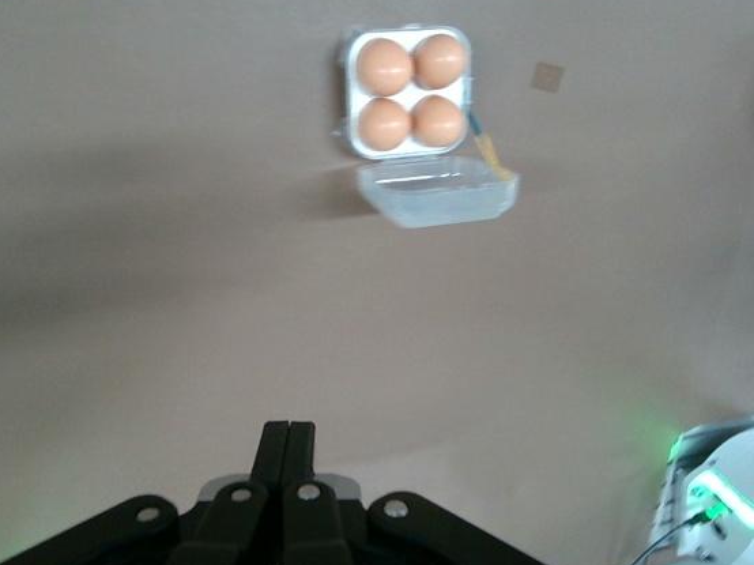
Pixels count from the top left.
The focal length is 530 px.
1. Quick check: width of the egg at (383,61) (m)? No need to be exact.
0.04 metres
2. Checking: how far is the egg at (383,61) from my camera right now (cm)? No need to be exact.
40 centimetres
